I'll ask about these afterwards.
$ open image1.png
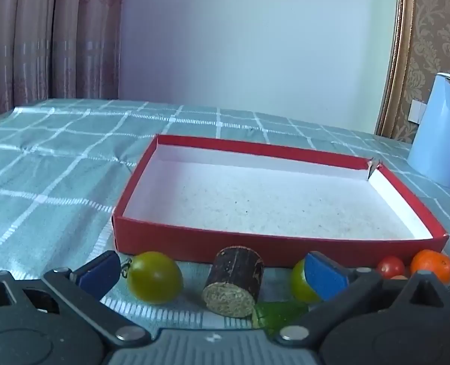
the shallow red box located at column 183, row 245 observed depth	7.5 inches
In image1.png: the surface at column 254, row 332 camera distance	2.4 inches
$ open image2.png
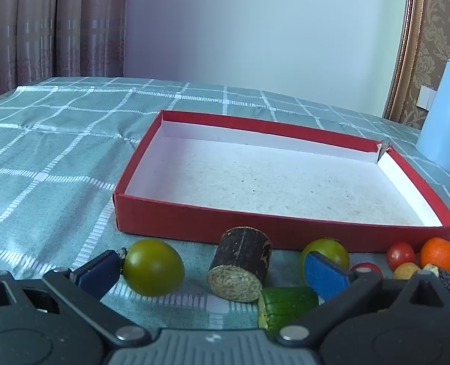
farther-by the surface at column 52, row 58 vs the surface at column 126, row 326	29.7 inches
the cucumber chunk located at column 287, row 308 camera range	5.1 inches
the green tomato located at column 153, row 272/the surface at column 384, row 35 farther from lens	the surface at column 384, row 35
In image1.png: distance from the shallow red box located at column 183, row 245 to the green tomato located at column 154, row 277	1.8 inches
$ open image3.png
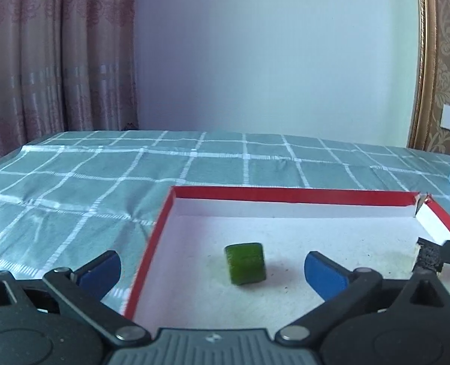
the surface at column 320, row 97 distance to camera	40.7 inches
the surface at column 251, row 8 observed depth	38.0 inches
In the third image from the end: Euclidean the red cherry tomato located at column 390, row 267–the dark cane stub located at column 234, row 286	5.5 inches
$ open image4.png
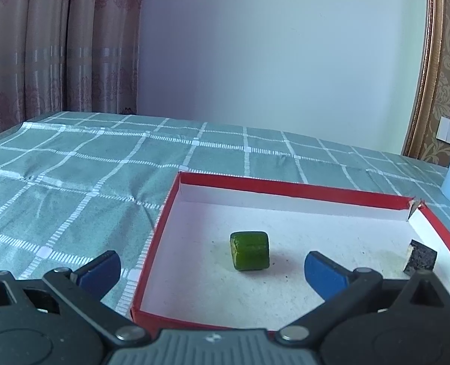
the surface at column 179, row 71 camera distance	46.2 inches
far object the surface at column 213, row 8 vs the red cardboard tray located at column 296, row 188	the surface at column 213, row 8
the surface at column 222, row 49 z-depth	42.6 inches
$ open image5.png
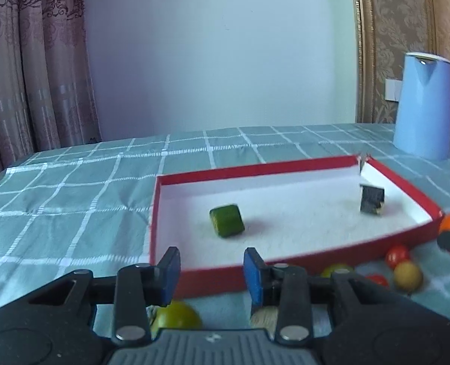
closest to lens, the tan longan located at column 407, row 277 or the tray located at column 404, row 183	the tan longan
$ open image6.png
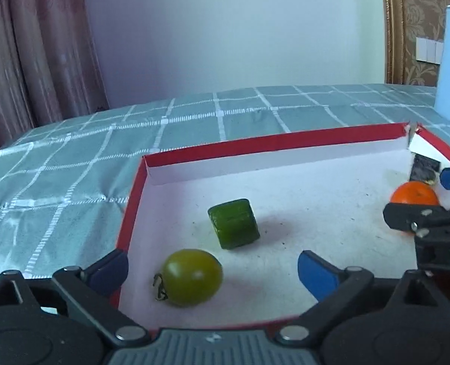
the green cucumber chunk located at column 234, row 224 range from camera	7.2 inches
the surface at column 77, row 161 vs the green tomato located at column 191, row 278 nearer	the green tomato located at column 191, row 278
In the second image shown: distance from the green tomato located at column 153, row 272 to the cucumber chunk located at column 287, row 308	2.8 inches
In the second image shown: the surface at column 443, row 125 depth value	17.4 inches
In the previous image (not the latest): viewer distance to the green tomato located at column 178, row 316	6.5 inches
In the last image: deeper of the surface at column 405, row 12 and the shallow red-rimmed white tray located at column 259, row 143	the surface at column 405, row 12
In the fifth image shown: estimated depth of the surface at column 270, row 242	11.0 inches
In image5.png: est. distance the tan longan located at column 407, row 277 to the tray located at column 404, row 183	6.9 inches
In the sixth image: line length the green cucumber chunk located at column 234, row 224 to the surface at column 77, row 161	11.0 inches
